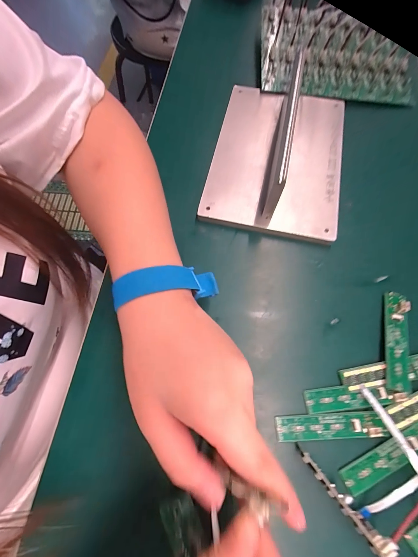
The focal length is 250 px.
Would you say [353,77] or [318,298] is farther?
[353,77]

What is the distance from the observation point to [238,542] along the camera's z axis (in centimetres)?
11.2

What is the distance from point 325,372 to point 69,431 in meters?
0.21

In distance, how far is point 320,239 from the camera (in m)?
0.24

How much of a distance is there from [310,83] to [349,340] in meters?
0.31

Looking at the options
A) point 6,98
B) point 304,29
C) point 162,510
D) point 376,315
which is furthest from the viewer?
point 304,29

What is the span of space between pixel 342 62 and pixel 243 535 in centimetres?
46.2

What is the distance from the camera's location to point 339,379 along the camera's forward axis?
0.668ft

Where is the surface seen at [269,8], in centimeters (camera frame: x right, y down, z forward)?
(7.7, -34.7, 31.6)

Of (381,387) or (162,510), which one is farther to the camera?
(381,387)

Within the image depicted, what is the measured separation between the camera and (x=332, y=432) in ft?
0.62

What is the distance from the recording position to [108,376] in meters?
0.21

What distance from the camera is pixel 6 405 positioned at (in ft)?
0.51

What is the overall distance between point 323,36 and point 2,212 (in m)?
0.44

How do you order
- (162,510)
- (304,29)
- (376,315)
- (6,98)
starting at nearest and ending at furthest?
(6,98) < (162,510) < (376,315) < (304,29)

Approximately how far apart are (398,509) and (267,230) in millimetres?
229

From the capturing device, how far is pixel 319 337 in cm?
21.8

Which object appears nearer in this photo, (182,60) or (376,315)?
(376,315)

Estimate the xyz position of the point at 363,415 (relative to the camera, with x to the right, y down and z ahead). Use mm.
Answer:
(121, 108, 193)

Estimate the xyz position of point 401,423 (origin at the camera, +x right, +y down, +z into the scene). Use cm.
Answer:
(14.8, 11.2, 19.0)

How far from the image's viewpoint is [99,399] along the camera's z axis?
20.3 cm

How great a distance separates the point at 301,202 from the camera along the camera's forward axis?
252 mm

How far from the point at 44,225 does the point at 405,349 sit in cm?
28.9
